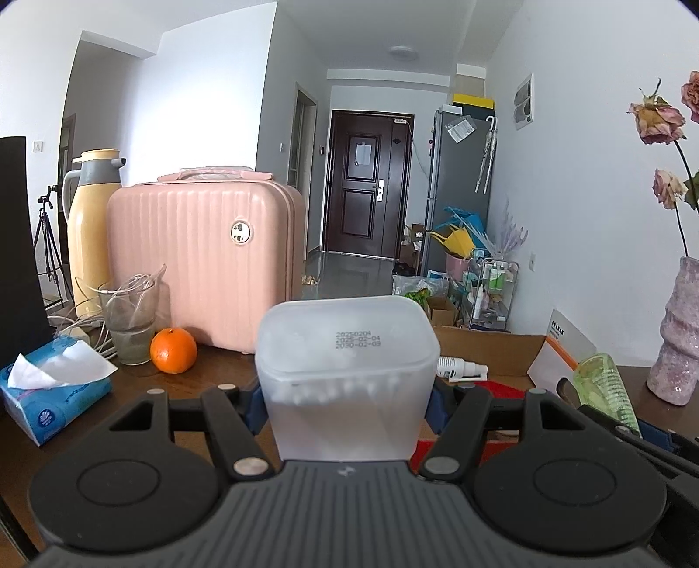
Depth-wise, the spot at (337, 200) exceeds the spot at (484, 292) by 2.7 m.
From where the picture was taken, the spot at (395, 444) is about 0.1 m away.
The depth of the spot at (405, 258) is 4.1 m.
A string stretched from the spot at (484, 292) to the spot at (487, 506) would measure 2.0 m.
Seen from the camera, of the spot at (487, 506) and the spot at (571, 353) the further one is the spot at (571, 353).
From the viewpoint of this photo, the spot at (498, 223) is 2.3 m away.
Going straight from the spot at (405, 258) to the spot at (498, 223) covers 1.9 m.
